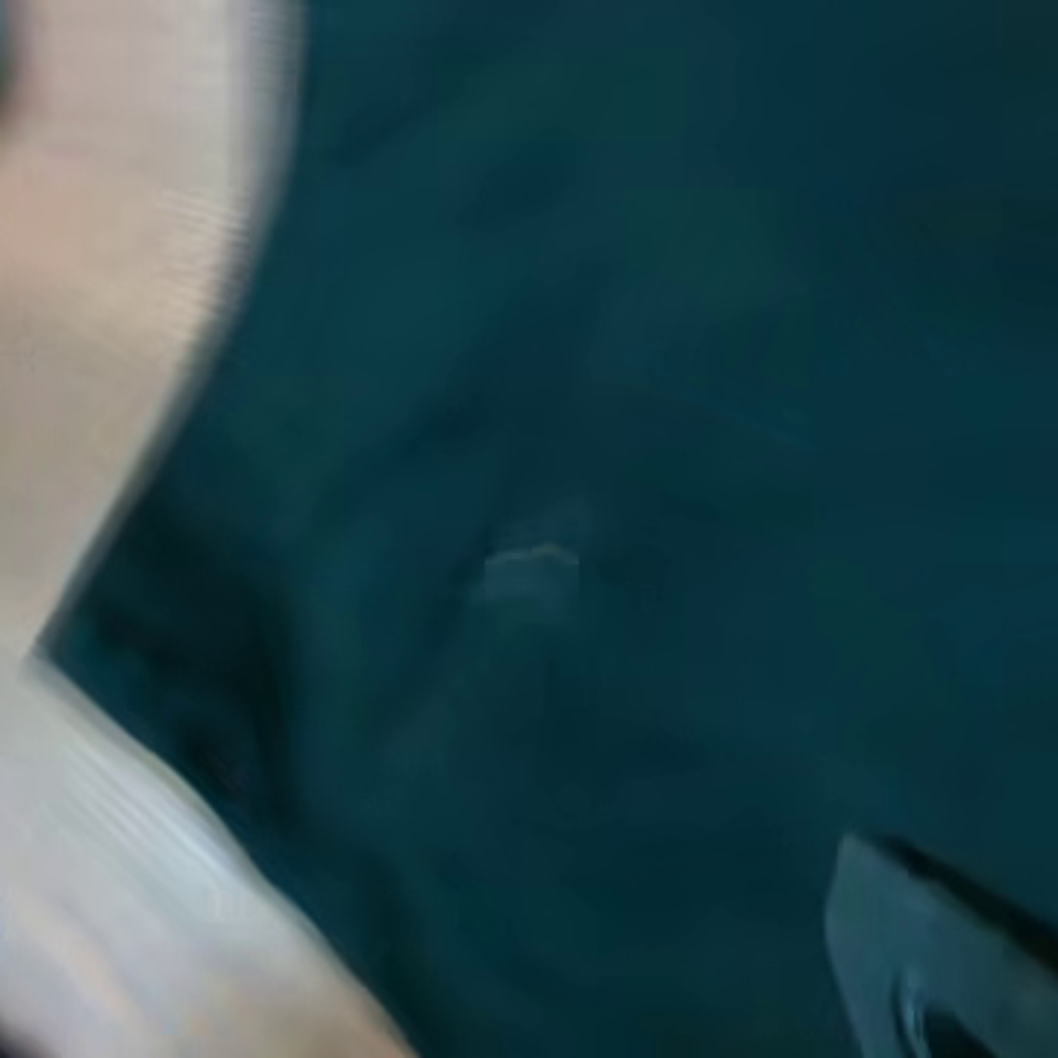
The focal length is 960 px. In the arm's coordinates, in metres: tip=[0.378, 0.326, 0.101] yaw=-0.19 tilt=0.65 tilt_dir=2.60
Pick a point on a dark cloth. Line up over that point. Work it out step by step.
Dark cloth: pixel (753, 504)
Where the gripper would land: (764, 607)
Error right in the image ≈ -0.004 m
Error up in the image ≈ 0.020 m
Image right, in the arm's axes = (cos(yaw), sin(yaw)) = (cos(-0.19), sin(-0.19)) = (0.982, -0.189)
Image up, in the arm's axes = (-sin(yaw), cos(yaw)) = (0.189, 0.982)
Move = error right · image right + error up · image up = -0.004 · (0.982, -0.189) + 0.020 · (0.189, 0.982) = (0.000, 0.020) m
Target = tip + move = (0.378, 0.326) + (0.000, 0.020) = (0.378, 0.346) m
Length of the move = √(0.000² + 0.020²) = 0.02000 m
Lined up before moving (within 0.02 m)? 0.02000 ≥ 0.02, so no
